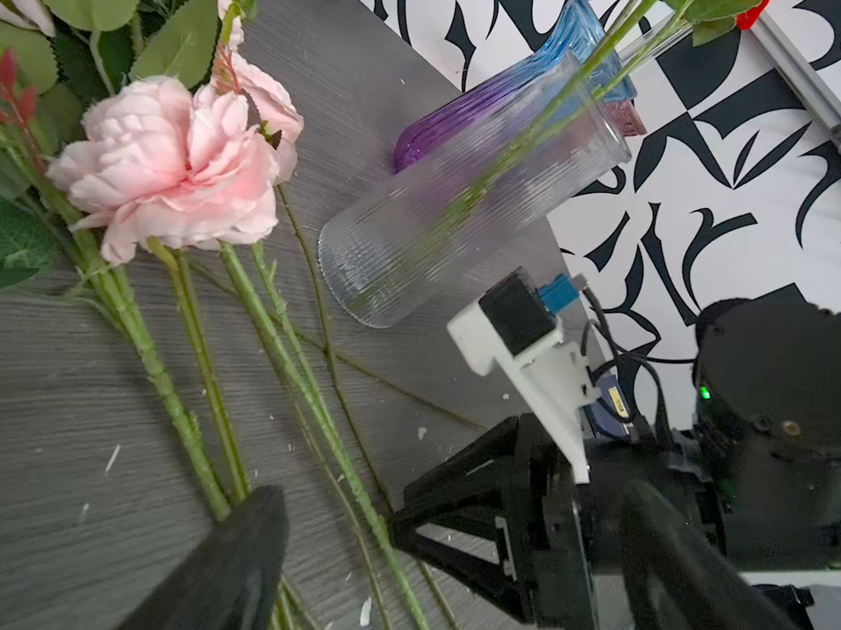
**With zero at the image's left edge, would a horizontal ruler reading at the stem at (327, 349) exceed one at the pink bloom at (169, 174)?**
Yes.

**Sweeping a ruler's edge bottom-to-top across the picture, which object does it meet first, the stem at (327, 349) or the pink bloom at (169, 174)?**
The stem.

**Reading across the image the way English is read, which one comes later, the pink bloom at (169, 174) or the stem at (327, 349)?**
The stem.

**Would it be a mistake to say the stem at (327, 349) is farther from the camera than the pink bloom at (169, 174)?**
No.

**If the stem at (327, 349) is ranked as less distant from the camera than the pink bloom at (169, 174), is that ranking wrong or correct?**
Wrong.

